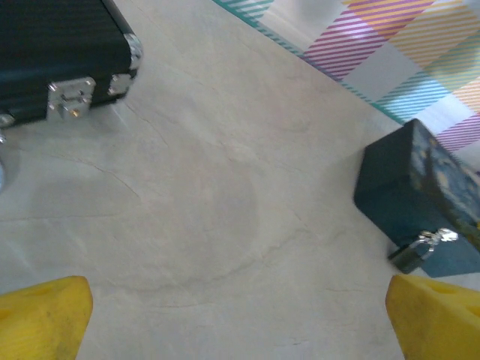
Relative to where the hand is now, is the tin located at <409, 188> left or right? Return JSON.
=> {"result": "right"}
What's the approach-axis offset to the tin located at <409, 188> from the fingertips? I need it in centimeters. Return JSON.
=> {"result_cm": 21.2}
